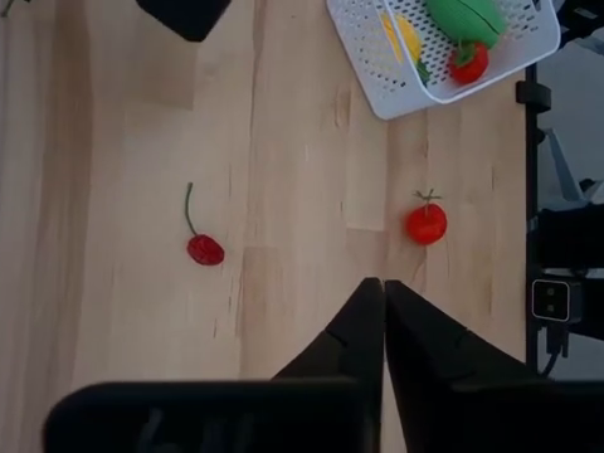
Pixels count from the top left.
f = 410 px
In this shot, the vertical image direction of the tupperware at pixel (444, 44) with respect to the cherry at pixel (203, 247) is up.
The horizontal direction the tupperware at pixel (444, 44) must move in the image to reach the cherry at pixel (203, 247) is left.
